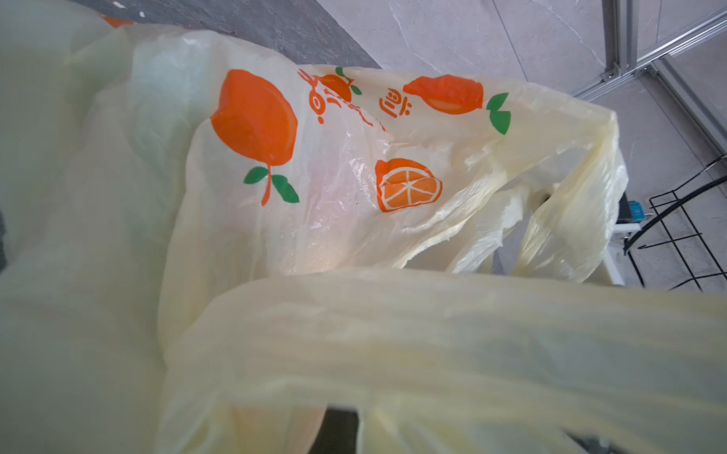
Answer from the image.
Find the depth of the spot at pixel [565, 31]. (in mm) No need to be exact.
Estimated at 577 millimetres.
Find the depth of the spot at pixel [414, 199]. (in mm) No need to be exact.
Estimated at 192 millimetres.
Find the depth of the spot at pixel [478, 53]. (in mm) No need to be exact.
Estimated at 597 millimetres.
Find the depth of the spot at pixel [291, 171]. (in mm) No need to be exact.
Estimated at 144 millimetres.
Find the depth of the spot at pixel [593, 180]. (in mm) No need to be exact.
Estimated at 165 millimetres.
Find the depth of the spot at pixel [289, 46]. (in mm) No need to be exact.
Estimated at 339 millimetres.
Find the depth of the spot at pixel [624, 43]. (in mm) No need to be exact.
About 592 millimetres from the camera.
